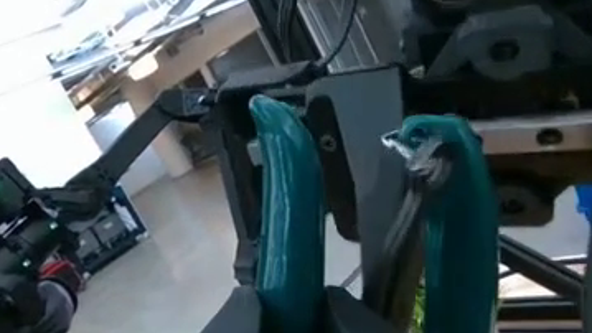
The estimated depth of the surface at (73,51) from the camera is 4.54 m.
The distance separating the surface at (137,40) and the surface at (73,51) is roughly 0.59 m.
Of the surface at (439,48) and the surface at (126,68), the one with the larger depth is the surface at (126,68).
